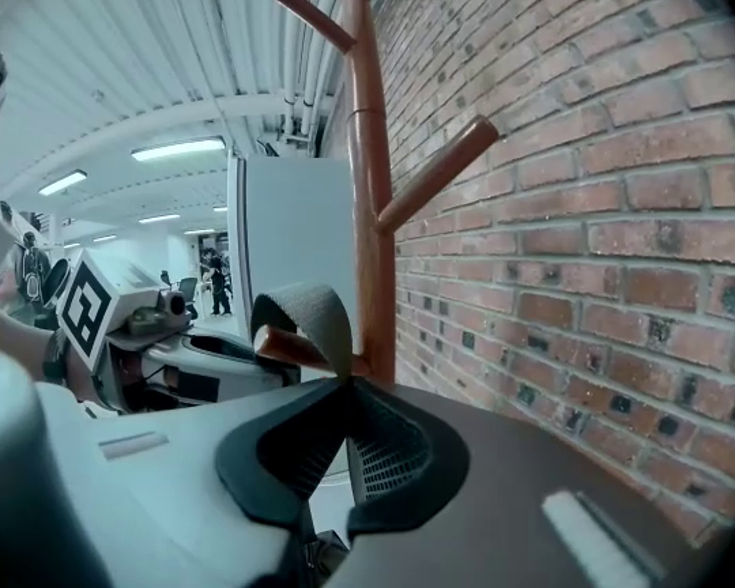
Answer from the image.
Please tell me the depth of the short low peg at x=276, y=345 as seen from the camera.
11.4 centimeters.

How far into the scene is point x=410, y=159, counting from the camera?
61.5 centimeters.

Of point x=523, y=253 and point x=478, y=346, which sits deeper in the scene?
Point x=478, y=346.

